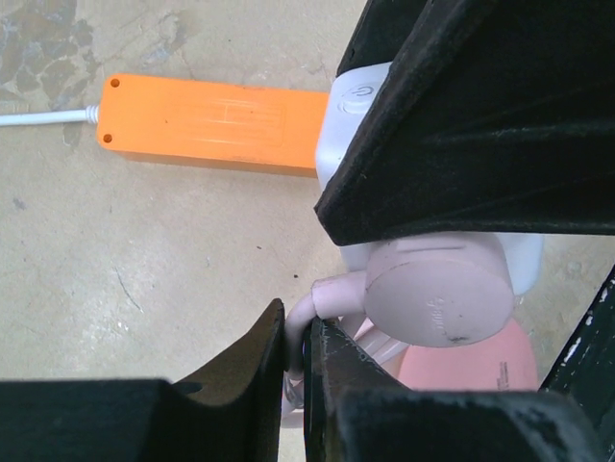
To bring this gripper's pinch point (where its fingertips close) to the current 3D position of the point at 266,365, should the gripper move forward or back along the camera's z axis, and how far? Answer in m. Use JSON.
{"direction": "back", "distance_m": 0.059}

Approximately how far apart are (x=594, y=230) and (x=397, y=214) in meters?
0.039

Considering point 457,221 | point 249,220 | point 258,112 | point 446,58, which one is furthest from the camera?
point 249,220

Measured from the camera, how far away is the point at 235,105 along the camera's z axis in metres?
0.264

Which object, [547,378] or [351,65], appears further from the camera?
[547,378]

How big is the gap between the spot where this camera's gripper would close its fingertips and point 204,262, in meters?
0.154

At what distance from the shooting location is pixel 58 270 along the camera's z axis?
28.7 cm

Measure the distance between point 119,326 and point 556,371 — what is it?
301mm

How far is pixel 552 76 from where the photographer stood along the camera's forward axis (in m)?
0.065

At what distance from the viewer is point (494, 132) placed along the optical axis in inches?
2.86

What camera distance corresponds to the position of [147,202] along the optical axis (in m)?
0.291

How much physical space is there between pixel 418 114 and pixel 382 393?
55 mm

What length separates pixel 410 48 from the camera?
71mm

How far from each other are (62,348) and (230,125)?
0.613 ft

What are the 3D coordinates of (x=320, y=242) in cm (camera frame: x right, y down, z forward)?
(0.9, 0.8, 28.7)

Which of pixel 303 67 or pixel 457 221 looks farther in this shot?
pixel 303 67

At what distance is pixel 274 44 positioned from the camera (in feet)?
0.987

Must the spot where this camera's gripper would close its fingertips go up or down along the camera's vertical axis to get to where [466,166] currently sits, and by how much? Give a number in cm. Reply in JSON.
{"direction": "up", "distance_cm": 3.9}

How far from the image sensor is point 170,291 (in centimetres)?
28.5

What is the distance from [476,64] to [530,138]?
0.017 m

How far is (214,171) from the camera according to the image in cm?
29.2

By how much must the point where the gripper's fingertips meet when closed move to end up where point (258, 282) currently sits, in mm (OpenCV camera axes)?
(-31, 10, 136)

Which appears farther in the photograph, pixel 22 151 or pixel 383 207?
pixel 22 151

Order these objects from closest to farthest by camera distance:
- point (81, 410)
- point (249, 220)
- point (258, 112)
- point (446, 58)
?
point (81, 410) → point (446, 58) → point (258, 112) → point (249, 220)

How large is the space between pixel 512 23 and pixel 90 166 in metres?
0.296

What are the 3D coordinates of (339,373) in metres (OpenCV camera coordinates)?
(0.007, 0.029, 0.082)

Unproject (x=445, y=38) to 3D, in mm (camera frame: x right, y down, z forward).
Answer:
(21, -29, 61)
